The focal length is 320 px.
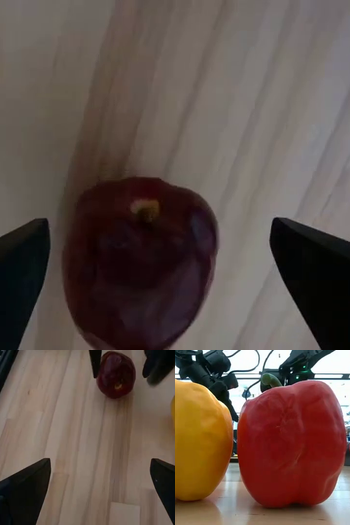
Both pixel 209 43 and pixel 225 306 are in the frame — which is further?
pixel 225 306

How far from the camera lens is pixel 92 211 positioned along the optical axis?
129 millimetres

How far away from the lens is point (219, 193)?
184 mm

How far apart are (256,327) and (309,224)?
0.081 m

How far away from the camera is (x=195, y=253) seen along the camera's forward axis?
0.125 metres

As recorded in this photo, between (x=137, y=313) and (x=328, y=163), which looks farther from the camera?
(x=328, y=163)

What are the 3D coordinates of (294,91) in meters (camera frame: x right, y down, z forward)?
(0.064, -0.045, 0.180)

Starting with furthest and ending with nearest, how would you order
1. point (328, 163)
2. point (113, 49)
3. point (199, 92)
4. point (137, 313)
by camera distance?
point (328, 163) > point (199, 92) > point (113, 49) > point (137, 313)

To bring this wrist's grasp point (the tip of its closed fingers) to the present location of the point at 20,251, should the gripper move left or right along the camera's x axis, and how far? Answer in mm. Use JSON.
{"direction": "left", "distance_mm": 37}

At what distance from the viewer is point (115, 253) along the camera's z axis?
11.6cm

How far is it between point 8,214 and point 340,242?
13.8cm

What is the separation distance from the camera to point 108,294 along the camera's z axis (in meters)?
0.115

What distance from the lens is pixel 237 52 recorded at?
0.533ft

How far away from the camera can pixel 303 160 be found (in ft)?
0.646

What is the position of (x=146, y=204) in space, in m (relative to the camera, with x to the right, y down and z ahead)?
(-0.012, 0.012, 0.126)

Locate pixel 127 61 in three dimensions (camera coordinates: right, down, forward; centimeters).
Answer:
(-2.2, -5.2, 14.5)

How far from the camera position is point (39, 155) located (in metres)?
0.144

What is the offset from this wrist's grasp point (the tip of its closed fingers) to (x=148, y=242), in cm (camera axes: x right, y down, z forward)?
(-0.6, 0.6, 0.9)

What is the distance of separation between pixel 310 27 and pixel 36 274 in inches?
6.82

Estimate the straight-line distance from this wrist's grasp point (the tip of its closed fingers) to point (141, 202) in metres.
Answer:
0.020

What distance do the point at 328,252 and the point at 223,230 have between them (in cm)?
10.9

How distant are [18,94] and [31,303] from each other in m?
0.090

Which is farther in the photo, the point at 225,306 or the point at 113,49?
the point at 225,306

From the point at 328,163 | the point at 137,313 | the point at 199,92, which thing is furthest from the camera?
the point at 328,163

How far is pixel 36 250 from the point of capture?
3.55 inches

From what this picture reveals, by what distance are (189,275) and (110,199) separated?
43 millimetres

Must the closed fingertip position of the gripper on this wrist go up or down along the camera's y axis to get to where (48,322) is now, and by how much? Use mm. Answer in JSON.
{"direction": "down", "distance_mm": 65}
